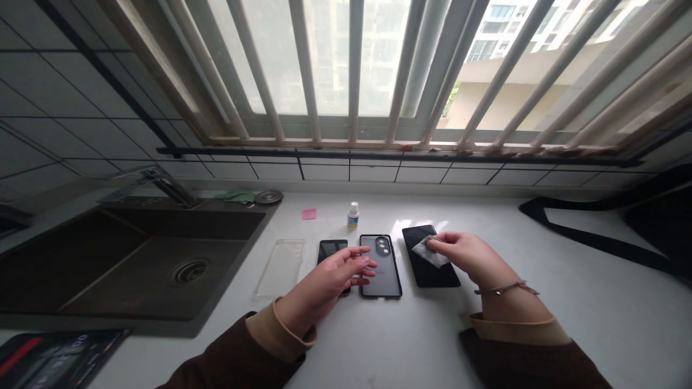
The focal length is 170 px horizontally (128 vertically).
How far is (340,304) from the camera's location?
311mm

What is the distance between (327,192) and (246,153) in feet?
0.92

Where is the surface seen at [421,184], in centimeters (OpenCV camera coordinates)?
(23.3, -5.0, 57.6)

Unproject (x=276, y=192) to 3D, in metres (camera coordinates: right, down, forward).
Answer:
(-0.246, -0.012, 0.575)

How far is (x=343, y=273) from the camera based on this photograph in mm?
244

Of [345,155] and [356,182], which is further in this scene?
[356,182]

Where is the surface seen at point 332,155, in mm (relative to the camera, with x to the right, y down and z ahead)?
(-53, -154, 496)

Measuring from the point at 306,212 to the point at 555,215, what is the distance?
69.6 centimetres

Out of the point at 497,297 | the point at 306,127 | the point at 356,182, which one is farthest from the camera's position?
the point at 356,182

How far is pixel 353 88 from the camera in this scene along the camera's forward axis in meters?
0.37

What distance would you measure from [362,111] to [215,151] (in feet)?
1.52

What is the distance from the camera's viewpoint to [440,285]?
31.2cm

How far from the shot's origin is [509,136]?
0.45 m

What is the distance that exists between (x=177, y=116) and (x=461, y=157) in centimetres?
74.4

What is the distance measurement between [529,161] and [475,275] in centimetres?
48.6

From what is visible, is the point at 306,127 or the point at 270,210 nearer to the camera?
the point at 306,127

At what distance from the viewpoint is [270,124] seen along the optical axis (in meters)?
0.44

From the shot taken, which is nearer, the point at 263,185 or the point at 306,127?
the point at 306,127

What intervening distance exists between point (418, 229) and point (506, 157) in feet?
1.23

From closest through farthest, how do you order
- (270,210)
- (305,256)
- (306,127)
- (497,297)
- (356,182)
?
(497,297) < (305,256) < (306,127) < (270,210) < (356,182)

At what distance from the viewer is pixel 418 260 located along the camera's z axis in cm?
35.4

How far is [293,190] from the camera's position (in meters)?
0.58

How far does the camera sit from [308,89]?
15.13 inches
